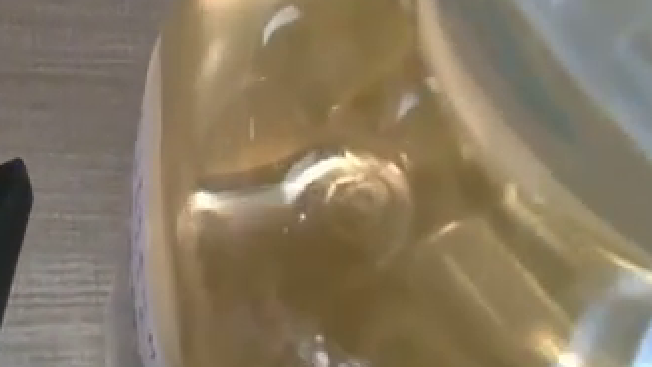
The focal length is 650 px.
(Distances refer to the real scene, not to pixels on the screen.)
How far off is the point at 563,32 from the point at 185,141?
0.548 feet

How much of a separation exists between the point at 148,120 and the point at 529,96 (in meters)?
0.143

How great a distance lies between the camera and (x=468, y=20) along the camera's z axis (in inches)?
10.48

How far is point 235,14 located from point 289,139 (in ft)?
0.182

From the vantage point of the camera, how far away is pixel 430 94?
0.233 meters

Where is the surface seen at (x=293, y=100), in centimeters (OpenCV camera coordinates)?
(-1.2, -2.8, 21.4)

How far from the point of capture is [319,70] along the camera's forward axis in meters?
0.225

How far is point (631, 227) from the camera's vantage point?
23.5 centimetres

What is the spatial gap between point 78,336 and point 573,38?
221 millimetres

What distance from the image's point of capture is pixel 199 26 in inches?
8.73

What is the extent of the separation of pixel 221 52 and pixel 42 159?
0.069 m

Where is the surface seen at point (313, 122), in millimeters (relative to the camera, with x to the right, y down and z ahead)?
(-5, -20, 211)

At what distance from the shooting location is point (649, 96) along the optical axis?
0.270 m

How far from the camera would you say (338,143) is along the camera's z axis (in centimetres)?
20.7

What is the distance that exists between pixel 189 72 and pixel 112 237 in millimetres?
61

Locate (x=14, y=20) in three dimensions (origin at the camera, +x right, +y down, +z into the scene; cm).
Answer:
(-10.7, -5.7, 21.0)

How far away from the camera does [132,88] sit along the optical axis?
21.4cm

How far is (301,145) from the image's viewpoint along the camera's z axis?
7.99 inches
